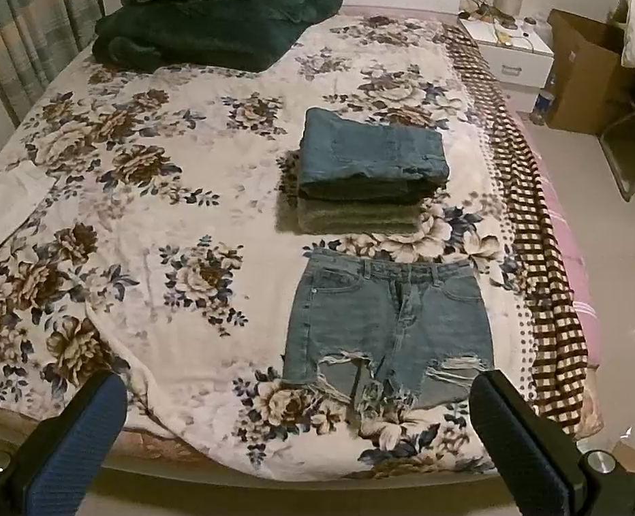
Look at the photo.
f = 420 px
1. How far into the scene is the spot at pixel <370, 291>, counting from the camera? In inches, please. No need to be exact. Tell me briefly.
It's about 34 inches away.
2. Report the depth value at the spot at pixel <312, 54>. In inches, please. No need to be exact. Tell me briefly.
58 inches from the camera.
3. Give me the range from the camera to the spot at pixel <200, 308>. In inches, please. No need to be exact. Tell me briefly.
Close to 33 inches.
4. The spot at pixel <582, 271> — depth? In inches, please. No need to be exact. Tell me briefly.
About 37 inches from the camera.
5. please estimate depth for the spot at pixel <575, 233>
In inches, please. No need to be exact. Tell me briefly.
65 inches.
